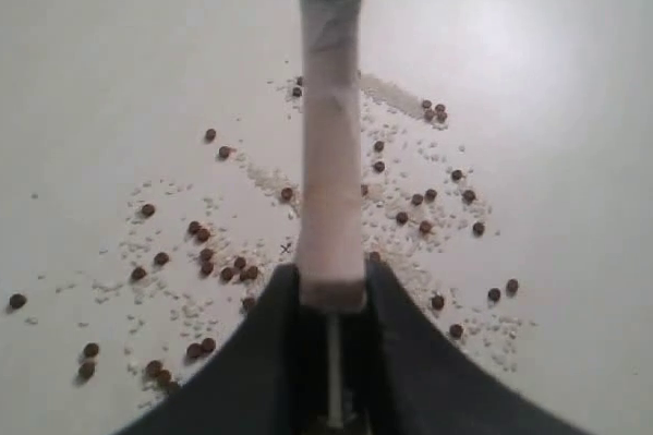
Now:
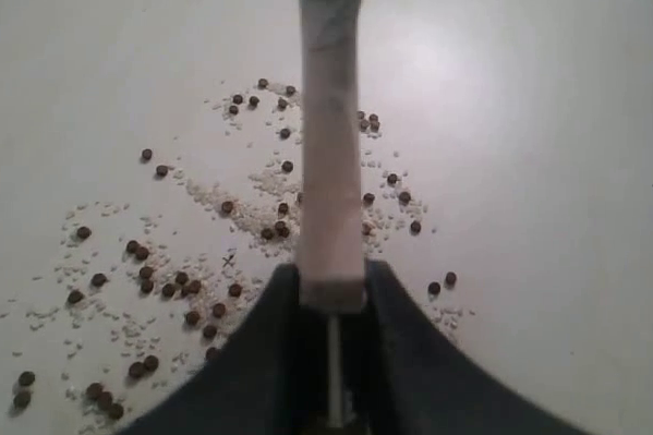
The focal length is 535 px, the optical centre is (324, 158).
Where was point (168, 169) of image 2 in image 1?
[230, 151]
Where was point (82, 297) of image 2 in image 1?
[145, 274]
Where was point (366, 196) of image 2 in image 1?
[428, 192]
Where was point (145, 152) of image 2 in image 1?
[209, 131]
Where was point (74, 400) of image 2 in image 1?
[135, 375]
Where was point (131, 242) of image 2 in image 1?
[193, 223]
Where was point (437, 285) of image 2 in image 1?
[497, 291]
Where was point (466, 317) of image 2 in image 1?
[525, 328]
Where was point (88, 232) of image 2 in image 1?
[153, 210]
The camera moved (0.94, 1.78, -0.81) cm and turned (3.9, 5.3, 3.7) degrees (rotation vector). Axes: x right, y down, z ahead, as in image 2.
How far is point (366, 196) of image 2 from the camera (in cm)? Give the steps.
In image 1: (428, 192)
Lens distortion: small
Corrected for the turn = (428, 192) rotated by (-3.9, -5.3, -3.7) degrees = (381, 223)
Parallax in y = 223 − 196 = 27 px
Pixels from centre = 223 − 158 = 65 px
Depth = (focal length × move down − pixels from centre × move ahead) ÷ parallax = (535 × 1.78 − 65 × (-0.81)) ÷ 27 = (952.3 − (-52.65)) ÷ 27 = 1004.95 ÷ 27 = 37.2 cm
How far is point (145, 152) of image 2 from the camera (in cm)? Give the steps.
In image 1: (209, 131)
Lens distortion: small
Corrected for the turn = (209, 131) rotated by (-3.9, -5.3, -3.7) degrees = (156, 177)
Parallax in y = 177 − 152 = 25 px
Pixels from centre = 177 − 158 = 19 px
Depth = (focal length × move down − pixels from centre × move ahead) ÷ parallax = (535 × 1.78 − 19 × (-0.81)) ÷ 25 = (952.3 − (-15.39)) ÷ 25 = 967.69 ÷ 25 = 38.7 cm
